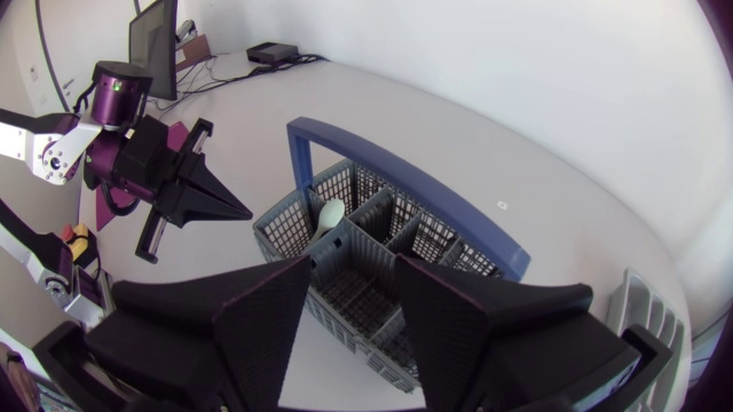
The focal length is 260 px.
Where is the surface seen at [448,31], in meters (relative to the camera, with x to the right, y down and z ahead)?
(0.231, -0.405, 0.532)

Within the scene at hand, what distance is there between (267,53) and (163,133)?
2.869 ft

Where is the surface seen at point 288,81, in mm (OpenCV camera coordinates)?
(-219, -358, 766)

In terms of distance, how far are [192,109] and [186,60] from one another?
1424 mm

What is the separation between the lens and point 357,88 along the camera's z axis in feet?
2.309

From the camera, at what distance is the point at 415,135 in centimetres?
54.1

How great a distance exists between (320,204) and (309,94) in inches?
20.21

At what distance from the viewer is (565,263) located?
316mm

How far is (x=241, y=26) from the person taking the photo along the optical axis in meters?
1.147

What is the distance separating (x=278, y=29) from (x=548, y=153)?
112.7 centimetres

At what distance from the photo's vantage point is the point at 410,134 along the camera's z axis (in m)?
0.544

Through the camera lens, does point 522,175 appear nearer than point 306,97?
Yes

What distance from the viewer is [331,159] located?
495 millimetres

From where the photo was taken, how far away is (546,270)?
314 mm

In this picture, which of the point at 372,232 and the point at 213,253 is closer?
the point at 372,232

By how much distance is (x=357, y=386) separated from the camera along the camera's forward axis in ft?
0.775

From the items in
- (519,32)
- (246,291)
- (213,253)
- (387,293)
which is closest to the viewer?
(246,291)

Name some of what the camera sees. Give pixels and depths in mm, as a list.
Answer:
- basket (378, 247): 237 mm
